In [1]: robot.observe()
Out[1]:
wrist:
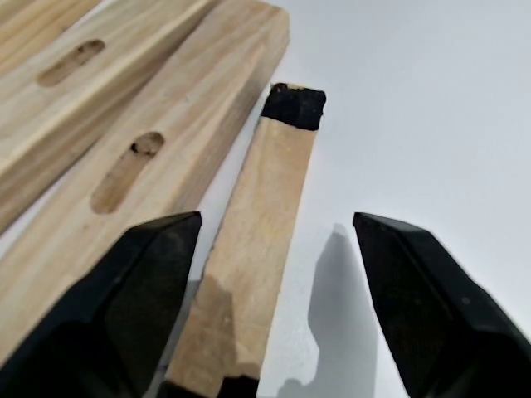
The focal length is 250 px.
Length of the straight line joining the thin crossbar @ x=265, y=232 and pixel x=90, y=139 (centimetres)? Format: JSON {"estimate_cm": 9.7}
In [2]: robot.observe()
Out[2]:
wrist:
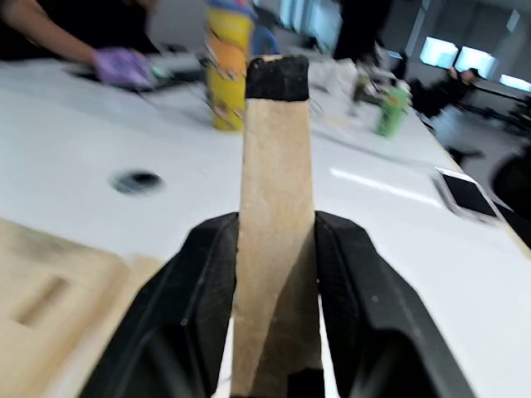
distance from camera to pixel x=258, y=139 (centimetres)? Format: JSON {"estimate_cm": 10.1}
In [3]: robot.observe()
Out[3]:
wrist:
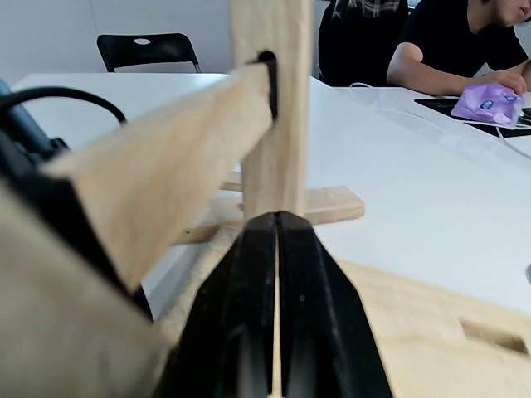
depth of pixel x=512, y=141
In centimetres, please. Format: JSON {"estimate_cm": 50.0}
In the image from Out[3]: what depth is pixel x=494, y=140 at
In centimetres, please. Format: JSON {"estimate_cm": 49.6}
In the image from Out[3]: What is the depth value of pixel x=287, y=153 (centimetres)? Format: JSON {"estimate_cm": 13.7}
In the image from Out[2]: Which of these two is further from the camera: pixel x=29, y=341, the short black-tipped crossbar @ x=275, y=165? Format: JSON {"estimate": "pixel x=29, y=341"}
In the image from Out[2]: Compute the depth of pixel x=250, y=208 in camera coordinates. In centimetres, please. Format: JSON {"estimate_cm": 9.1}
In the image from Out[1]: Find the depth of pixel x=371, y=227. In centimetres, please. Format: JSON {"estimate_cm": 8.4}
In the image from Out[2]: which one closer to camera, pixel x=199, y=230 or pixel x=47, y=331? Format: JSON {"estimate": "pixel x=199, y=230"}
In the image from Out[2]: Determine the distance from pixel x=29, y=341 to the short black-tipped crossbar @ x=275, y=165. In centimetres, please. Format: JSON {"estimate_cm": 17.9}
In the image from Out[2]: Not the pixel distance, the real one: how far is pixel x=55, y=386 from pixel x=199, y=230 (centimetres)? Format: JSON {"estimate_cm": 15.7}
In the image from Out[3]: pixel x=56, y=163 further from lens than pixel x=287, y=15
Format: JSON {"estimate": false}
